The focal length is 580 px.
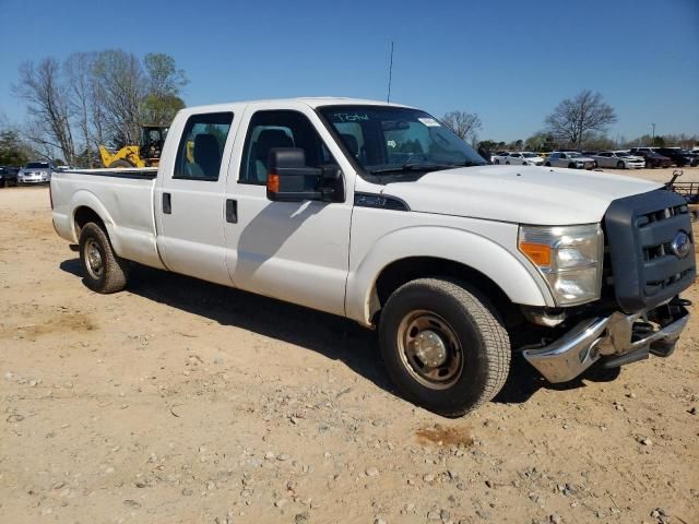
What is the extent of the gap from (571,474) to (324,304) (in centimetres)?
189

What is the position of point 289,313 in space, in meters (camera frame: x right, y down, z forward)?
(-0.58, 0.50, 5.63)

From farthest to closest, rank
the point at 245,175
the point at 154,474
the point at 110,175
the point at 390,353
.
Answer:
the point at 110,175
the point at 245,175
the point at 390,353
the point at 154,474

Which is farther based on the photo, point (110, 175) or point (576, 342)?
point (110, 175)

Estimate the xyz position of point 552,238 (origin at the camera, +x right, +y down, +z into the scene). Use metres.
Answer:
(1.05, -0.12, 3.02)

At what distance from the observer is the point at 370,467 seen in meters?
3.09

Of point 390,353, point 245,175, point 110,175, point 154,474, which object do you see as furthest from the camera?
point 110,175

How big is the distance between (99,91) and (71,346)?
56.0 m

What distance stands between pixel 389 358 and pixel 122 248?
11.0 ft

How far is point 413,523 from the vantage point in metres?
2.65

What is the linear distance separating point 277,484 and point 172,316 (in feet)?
10.2

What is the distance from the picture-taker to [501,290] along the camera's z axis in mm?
3340

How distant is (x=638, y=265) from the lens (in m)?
3.07

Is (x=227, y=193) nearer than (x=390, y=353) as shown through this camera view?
No

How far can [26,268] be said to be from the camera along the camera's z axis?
7.91 m

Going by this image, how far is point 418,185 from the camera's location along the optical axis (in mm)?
3623

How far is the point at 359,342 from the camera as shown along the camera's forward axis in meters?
4.93

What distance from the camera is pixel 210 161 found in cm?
486

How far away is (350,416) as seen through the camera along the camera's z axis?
3641 mm

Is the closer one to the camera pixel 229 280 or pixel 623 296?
pixel 623 296

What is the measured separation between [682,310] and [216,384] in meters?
3.15

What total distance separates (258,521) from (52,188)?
5622 mm

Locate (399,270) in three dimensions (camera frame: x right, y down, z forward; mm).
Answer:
(330, 54, 3855)
